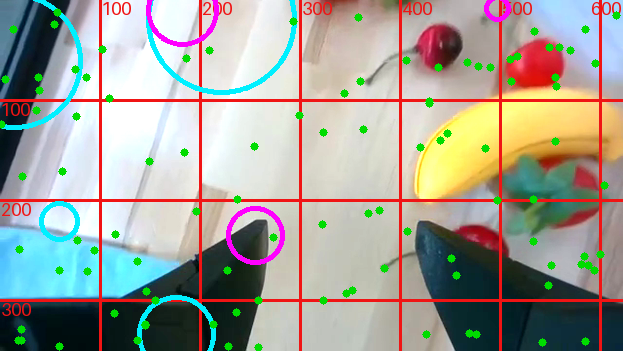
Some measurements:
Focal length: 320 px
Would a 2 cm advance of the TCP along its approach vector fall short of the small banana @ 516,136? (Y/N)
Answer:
Y
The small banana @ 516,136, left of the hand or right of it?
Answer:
Going by the photo, right.
